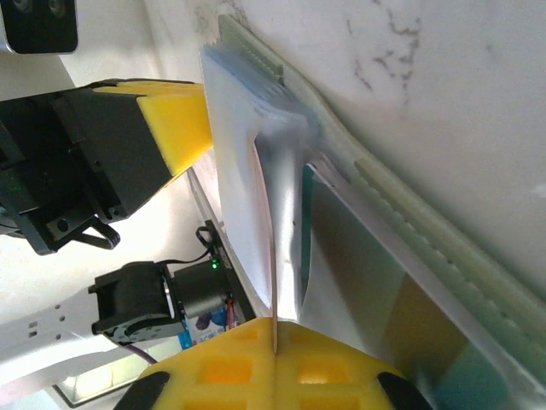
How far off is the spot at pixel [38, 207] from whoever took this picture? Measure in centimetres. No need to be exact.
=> 15 cm
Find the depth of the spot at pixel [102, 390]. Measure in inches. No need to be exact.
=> 120 in
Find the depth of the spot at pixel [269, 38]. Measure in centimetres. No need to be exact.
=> 10 cm
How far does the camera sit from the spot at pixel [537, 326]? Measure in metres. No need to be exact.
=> 0.04 m
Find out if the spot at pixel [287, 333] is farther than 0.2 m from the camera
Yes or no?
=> no
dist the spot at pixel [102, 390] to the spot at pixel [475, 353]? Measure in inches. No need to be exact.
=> 149 in
